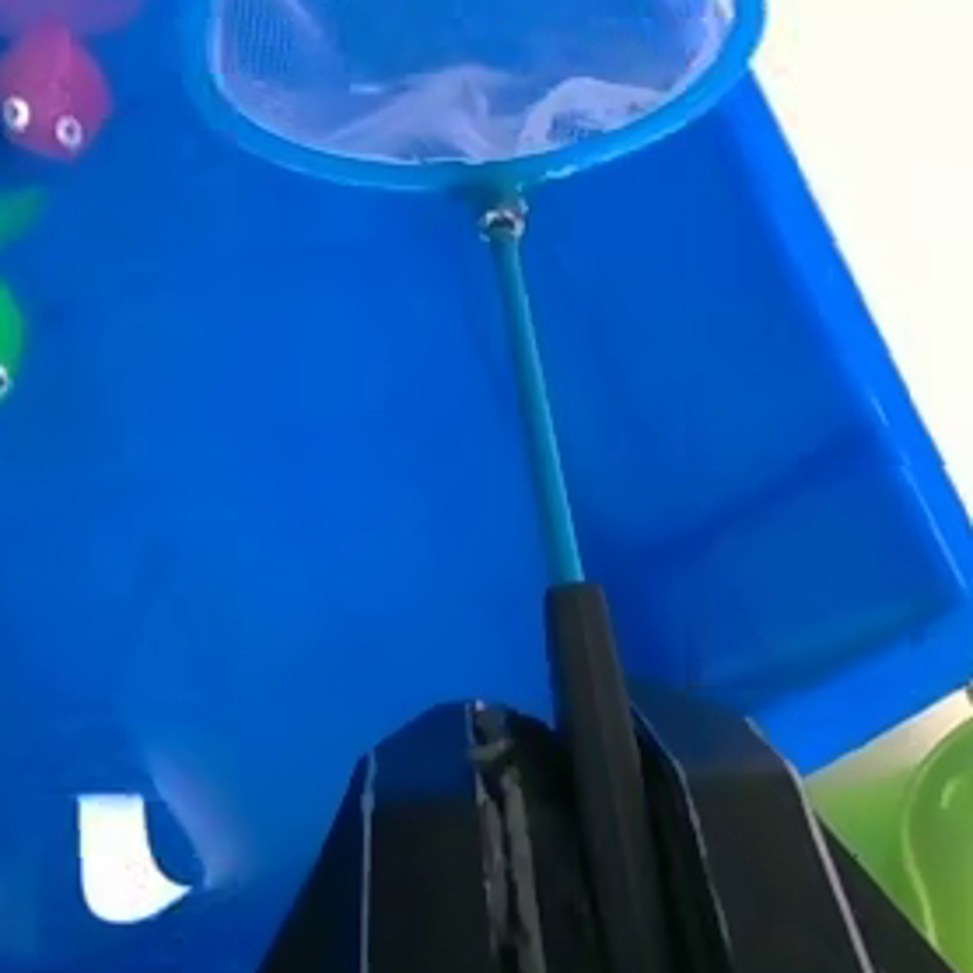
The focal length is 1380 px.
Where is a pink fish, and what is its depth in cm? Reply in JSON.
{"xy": [54, 99], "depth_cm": 22.4}
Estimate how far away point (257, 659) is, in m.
0.222
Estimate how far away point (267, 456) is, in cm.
23.2
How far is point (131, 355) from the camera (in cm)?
22.5
